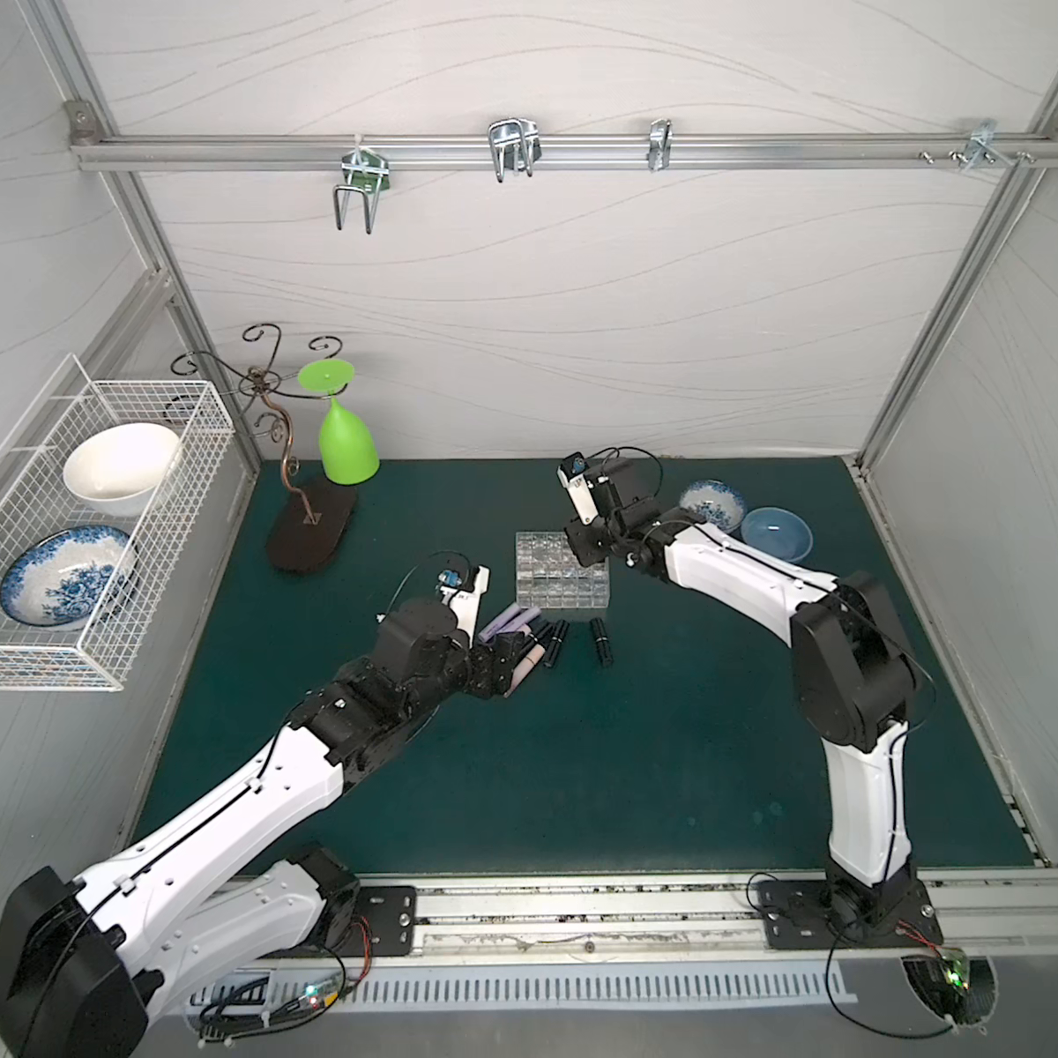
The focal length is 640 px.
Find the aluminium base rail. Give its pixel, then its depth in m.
(461, 924), 0.757 m
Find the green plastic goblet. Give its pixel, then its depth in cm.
(349, 456), 94.4 cm
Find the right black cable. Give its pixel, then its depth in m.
(747, 887), 0.744 m
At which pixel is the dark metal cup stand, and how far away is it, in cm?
(306, 537), 110.1 cm
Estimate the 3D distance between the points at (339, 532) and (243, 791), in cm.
65.6
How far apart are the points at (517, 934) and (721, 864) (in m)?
0.260
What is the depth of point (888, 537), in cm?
117.6
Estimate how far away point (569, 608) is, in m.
1.037
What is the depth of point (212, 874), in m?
0.450
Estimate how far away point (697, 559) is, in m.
0.666
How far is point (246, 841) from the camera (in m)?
0.466
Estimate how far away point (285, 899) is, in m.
0.599
